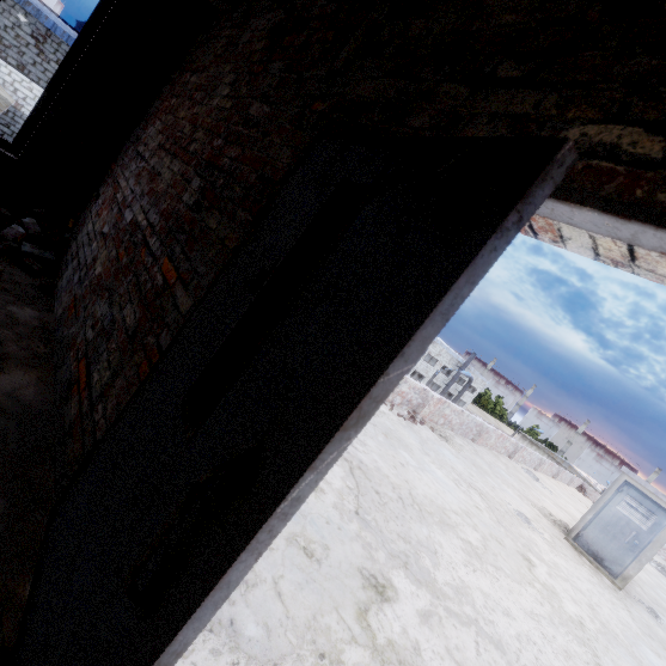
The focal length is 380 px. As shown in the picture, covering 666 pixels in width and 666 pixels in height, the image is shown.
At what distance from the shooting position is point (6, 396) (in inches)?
90.3

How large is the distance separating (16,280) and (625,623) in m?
10.3

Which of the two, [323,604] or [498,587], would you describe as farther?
[498,587]

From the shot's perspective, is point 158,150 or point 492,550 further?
point 492,550

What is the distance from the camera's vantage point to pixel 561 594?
5844 mm

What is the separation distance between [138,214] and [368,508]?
3.56 metres

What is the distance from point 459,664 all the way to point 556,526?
9408mm

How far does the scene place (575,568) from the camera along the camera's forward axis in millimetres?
7827

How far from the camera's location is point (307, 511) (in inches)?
131

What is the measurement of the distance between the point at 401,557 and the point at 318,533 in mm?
1059

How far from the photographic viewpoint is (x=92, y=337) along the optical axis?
2.49 m

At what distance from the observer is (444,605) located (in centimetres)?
348

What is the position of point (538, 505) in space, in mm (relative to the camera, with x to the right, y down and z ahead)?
(6138, 5115, 11528)

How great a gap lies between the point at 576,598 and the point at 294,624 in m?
6.23

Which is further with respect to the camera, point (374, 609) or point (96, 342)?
point (374, 609)

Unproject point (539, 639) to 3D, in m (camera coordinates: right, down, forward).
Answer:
(2.20, 3.24, 4.14)

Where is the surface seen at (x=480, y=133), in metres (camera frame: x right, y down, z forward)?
(0.41, -0.57, 1.06)

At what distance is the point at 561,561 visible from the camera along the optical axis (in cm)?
756

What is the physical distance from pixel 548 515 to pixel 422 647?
1019cm

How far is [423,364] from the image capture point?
4581 cm

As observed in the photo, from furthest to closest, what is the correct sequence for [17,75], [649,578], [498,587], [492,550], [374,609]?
[17,75] → [649,578] → [492,550] → [498,587] → [374,609]

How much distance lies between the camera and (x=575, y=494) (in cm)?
2446

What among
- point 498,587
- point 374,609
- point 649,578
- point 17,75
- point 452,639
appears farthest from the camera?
point 17,75
